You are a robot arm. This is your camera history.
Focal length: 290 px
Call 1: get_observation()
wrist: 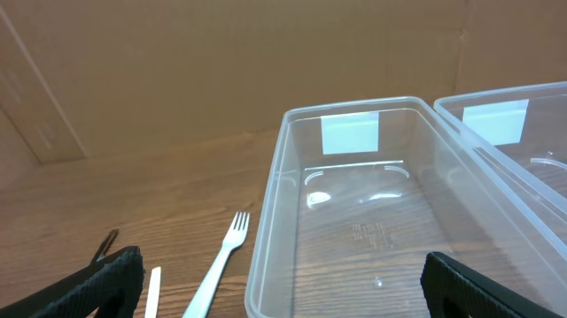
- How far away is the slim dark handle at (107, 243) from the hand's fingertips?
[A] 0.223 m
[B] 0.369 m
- [B]
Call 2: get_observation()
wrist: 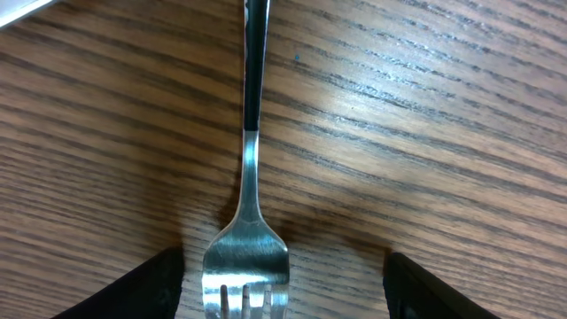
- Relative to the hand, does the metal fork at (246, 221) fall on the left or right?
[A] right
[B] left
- [B]
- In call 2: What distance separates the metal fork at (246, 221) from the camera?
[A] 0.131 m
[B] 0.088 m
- [B]
